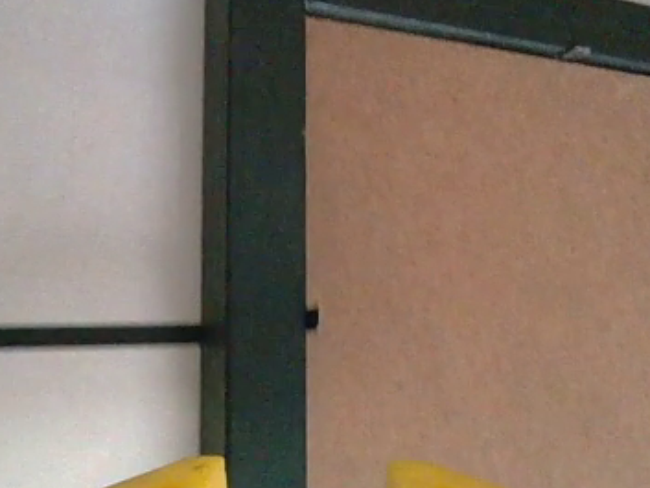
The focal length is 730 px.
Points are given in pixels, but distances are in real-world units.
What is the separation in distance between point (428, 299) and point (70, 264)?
0.070 meters

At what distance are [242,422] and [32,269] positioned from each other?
0.044 meters

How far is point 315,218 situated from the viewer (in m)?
0.138

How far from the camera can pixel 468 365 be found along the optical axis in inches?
6.02

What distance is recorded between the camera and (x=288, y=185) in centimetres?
13.1

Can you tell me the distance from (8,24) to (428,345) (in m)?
0.099

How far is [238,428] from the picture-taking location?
0.123 metres

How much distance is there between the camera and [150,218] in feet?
0.436

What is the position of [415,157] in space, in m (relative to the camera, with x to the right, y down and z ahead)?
(0.018, -0.018, 0.150)

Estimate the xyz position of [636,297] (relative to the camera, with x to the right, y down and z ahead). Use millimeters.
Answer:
(74, 13, 177)

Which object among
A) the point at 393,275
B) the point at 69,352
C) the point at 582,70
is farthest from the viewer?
the point at 582,70

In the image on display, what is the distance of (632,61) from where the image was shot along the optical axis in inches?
6.98

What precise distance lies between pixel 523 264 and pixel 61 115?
10.1 cm

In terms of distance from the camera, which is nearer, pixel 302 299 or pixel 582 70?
pixel 302 299

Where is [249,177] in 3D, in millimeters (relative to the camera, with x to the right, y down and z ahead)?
(-13, -12, 128)

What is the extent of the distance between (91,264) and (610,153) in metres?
0.123

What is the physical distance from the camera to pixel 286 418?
0.127m

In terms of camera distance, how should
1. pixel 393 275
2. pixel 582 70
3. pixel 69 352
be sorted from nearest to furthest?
pixel 69 352 < pixel 393 275 < pixel 582 70

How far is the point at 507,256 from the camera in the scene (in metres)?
0.160

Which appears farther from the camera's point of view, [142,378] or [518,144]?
[518,144]

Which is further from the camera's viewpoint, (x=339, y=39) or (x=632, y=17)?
(x=632, y=17)

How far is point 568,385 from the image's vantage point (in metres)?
0.165
